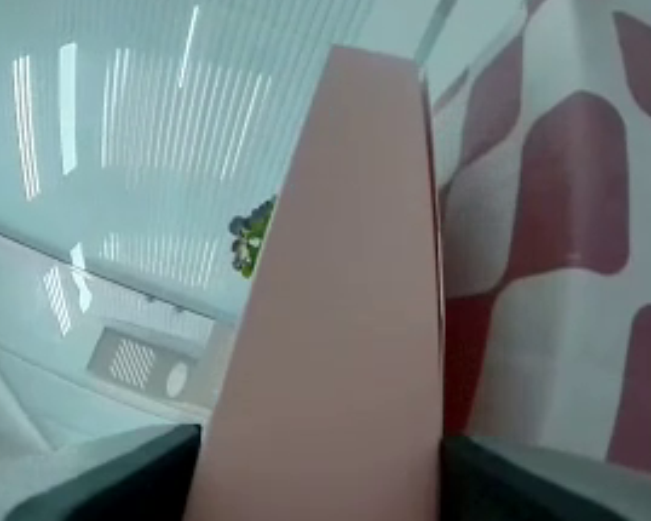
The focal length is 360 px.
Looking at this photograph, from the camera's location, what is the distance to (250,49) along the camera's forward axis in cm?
67.1

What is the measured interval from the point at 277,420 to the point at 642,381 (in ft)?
0.445

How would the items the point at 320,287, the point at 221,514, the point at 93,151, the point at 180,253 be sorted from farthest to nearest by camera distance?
the point at 180,253, the point at 93,151, the point at 320,287, the point at 221,514

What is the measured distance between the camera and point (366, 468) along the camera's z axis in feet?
0.250

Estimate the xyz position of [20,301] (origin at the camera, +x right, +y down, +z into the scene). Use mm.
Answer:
(-1433, 199, 1428)

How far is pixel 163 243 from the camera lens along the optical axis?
105.8 centimetres

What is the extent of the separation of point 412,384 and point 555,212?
0.097 m

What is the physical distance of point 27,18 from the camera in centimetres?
62.6

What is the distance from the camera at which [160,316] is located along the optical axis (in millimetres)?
1307

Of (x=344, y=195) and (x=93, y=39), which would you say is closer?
(x=344, y=195)

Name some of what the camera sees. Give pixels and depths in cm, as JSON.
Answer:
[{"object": "folder", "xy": [330, 345], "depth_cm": 9.5}]

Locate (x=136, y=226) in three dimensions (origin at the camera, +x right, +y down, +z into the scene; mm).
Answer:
(-567, -101, 1028)

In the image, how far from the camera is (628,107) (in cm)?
13.7

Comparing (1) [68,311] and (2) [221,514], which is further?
(1) [68,311]

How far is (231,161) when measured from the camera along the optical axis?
85.0cm

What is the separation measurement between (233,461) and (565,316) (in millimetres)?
114

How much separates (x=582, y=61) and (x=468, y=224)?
0.102 metres

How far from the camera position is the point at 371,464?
0.077m
